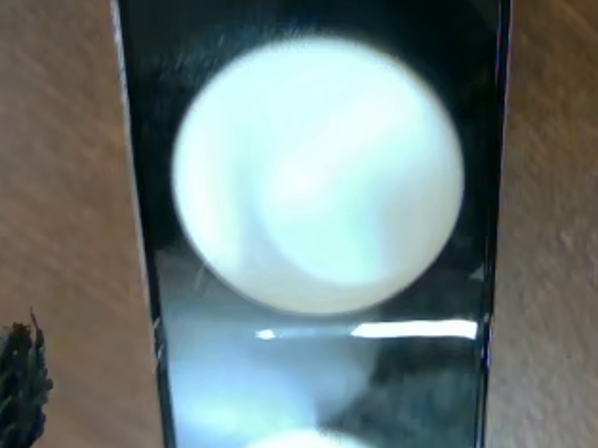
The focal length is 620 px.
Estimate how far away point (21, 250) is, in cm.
13.7
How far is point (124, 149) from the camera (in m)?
0.132
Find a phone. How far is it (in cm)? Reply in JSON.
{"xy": [315, 31], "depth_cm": 11.5}
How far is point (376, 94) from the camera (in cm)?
11.8
